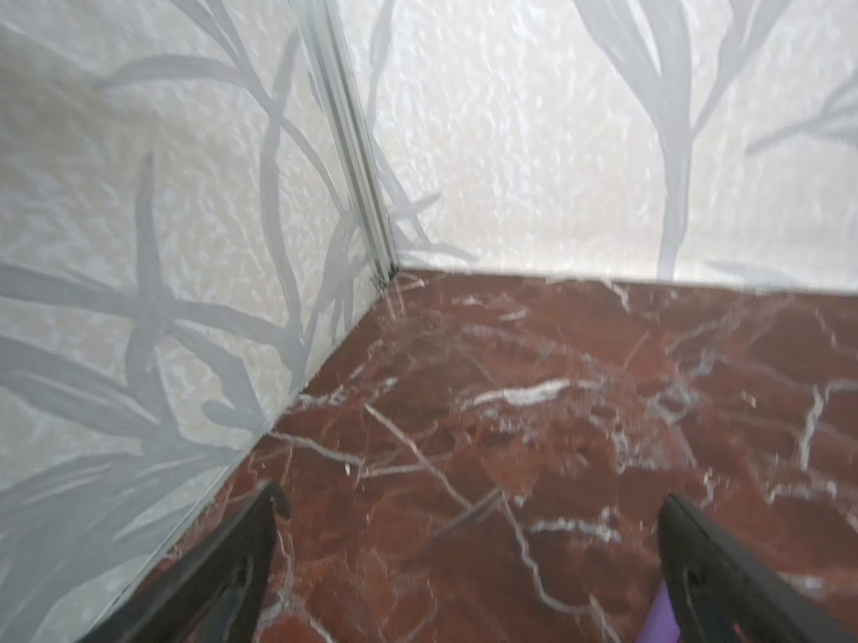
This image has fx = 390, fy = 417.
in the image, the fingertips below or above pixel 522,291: Below
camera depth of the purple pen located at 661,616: 19.9 cm
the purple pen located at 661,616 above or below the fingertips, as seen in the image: Below
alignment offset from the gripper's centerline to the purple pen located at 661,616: Right: 10.1 cm, down: 14.0 cm
